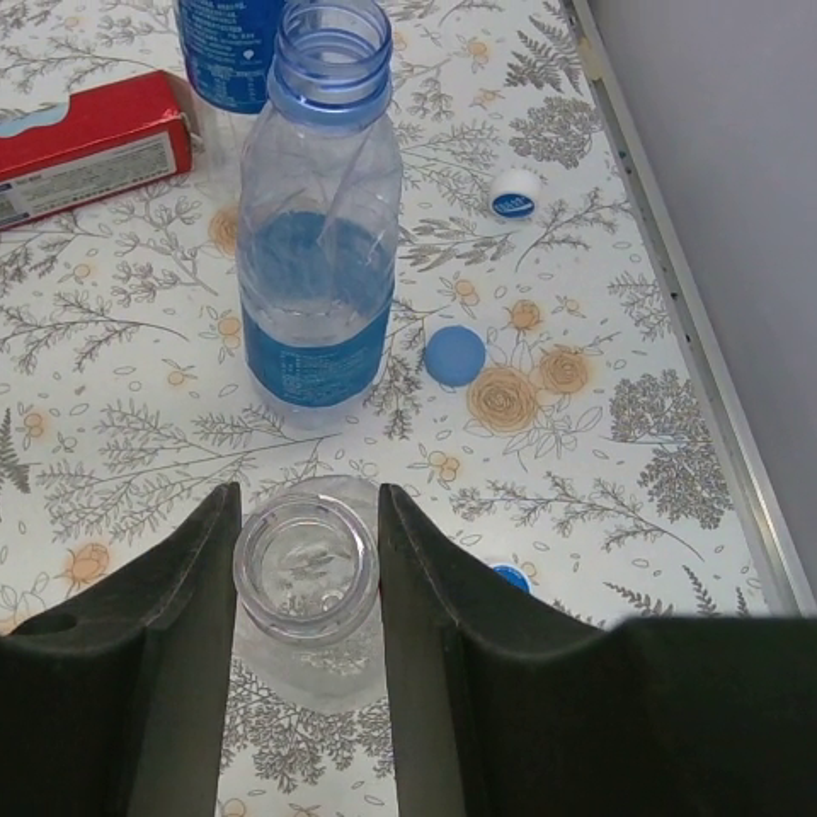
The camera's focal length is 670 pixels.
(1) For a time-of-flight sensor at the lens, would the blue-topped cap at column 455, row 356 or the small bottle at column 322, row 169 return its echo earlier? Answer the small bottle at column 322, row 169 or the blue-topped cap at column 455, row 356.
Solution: The small bottle
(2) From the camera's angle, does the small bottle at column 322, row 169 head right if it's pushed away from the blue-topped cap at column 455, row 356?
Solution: No
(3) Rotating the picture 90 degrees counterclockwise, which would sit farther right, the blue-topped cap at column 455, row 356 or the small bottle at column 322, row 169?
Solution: The blue-topped cap
